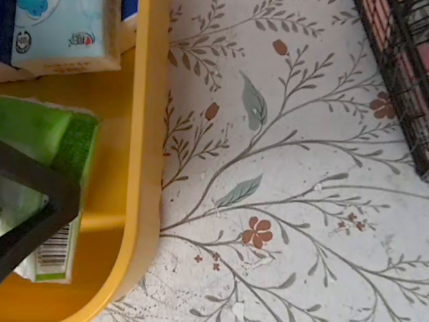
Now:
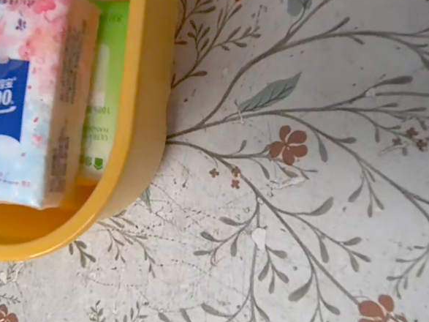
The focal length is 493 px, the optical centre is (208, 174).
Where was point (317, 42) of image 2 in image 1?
[273, 150]
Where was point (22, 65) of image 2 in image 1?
hidden
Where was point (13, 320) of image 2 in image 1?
out of view
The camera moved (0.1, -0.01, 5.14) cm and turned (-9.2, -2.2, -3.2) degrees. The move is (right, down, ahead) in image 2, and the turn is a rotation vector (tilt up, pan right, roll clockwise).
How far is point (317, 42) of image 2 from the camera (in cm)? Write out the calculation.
In image 1: (273, 150)
Lens distortion: small, but non-square pixels can throw off triangulation
Estimated depth ≈ 21.3 cm
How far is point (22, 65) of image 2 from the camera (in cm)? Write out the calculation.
In image 1: hidden, so can't triangulate
Estimated depth ≈ 17.9 cm
